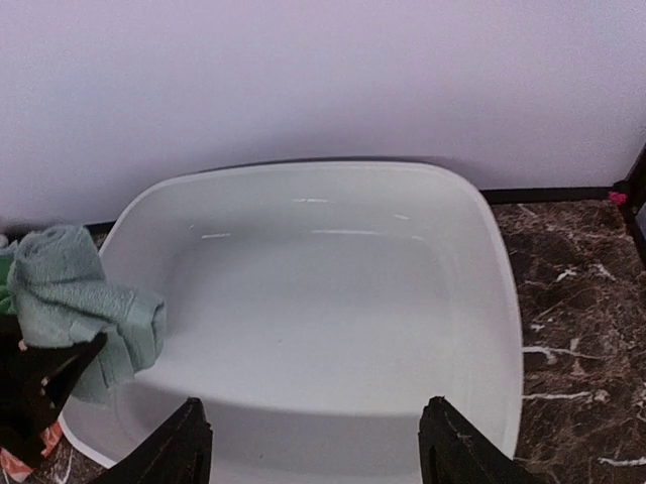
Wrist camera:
1. if the hand moves 0.26m straight ahead, does it still fall short of the white basin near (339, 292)
Return JSON.
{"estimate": false}
2. What is the current distance between the fingertips and the towel near (66, 303), in meters? Return JSON.
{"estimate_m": 0.158}
3. Estimate how far the white basin sits to the left or right of the gripper tips. I need it in meters. Return JSON. Count right as positive.
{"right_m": 0.023}
